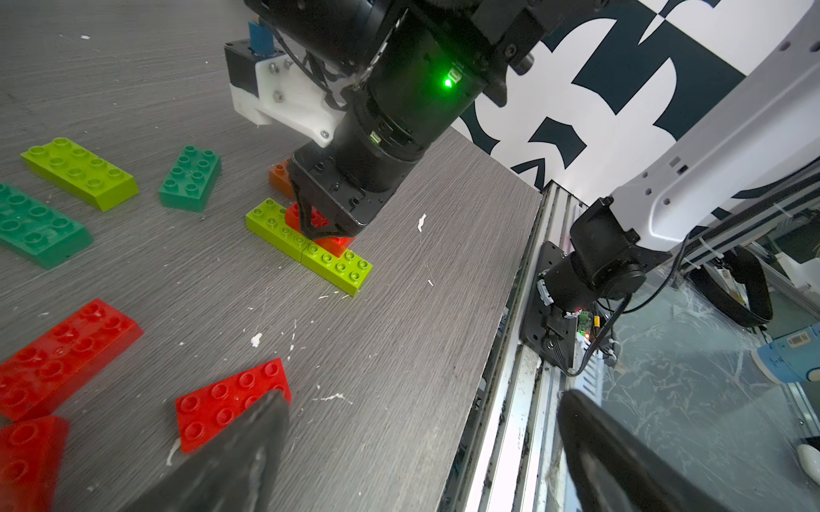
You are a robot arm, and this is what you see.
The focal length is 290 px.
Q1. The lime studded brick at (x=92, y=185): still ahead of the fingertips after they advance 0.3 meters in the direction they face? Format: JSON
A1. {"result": false}

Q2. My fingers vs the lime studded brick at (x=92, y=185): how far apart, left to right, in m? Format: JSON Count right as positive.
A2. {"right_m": -0.263}

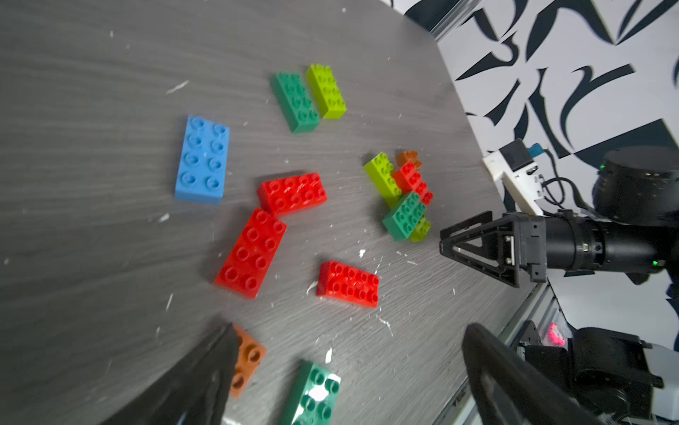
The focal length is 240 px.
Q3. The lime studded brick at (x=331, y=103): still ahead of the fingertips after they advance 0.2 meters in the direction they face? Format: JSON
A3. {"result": true}

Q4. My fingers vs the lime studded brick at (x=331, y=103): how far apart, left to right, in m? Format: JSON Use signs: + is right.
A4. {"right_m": -0.018}

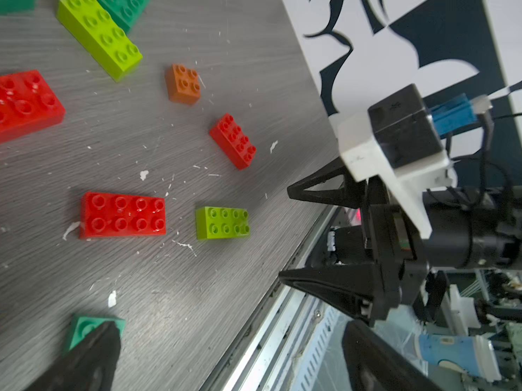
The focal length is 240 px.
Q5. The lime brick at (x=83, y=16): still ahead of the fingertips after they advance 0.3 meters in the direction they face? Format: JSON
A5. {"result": false}

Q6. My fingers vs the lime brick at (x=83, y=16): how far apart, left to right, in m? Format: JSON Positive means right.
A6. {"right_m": -0.124}

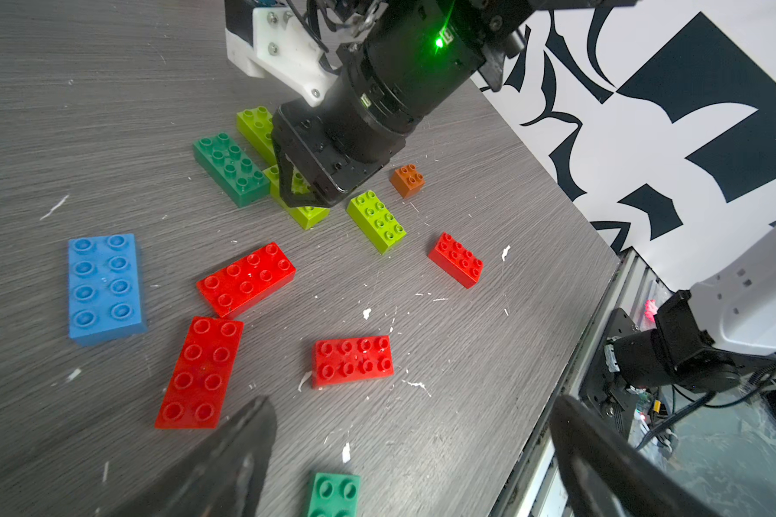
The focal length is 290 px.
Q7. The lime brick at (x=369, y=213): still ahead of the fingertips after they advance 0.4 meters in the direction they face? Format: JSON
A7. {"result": false}

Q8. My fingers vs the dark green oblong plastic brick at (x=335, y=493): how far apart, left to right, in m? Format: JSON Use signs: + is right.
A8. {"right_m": -0.047}

